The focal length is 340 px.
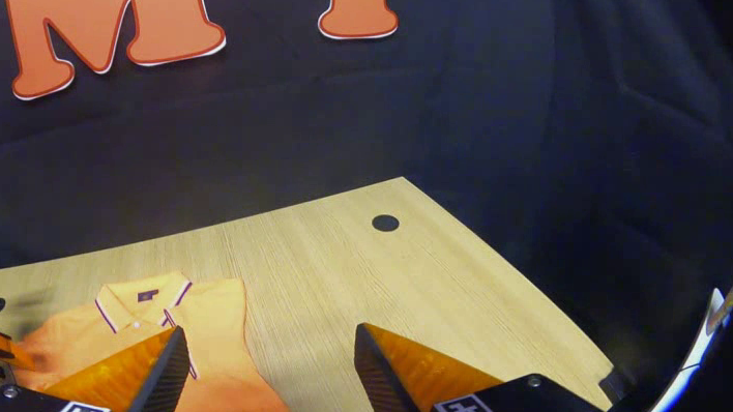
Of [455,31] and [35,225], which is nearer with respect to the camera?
[35,225]

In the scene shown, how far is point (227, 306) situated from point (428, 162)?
0.589m

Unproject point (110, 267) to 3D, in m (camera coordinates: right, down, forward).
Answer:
(-0.460, 0.140, 0.469)

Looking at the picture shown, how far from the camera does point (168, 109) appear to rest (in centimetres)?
42.7

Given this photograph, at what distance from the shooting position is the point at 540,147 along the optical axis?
0.830 meters

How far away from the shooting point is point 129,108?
390 mm

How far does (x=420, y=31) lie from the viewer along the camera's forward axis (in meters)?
0.572

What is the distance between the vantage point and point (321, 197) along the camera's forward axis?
0.710 m

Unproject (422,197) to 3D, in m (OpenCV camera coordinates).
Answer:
(0.126, -0.021, 0.730)

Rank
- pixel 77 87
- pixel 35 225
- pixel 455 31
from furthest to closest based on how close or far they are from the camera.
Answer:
pixel 455 31, pixel 35 225, pixel 77 87

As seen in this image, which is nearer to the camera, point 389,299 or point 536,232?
point 389,299

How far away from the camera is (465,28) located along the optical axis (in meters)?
0.610

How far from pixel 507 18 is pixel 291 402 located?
920 millimetres

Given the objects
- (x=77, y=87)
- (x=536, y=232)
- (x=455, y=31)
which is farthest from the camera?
(x=536, y=232)

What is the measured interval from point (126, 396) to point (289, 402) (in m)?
0.303

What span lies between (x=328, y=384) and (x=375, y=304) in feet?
0.495

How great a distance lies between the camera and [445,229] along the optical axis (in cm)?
62.0

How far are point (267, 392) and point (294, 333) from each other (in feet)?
0.340

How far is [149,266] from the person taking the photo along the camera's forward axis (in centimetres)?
48.9

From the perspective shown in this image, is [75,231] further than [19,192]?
Yes

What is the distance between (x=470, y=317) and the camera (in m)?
0.430

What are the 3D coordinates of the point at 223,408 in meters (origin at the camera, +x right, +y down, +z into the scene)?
(-0.136, 0.263, 0.284)

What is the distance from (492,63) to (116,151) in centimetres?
81.2
